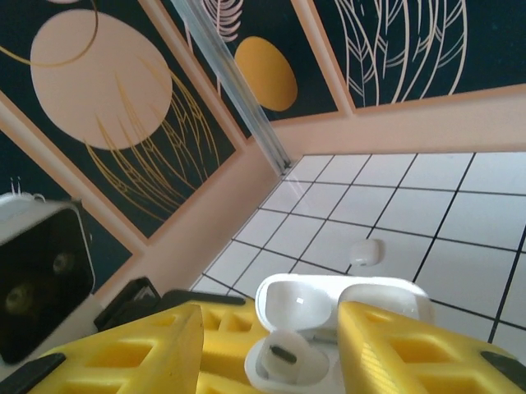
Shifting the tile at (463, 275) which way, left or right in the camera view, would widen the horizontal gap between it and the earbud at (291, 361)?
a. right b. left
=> a.
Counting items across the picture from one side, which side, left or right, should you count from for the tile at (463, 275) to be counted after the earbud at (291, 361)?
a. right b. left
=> b.
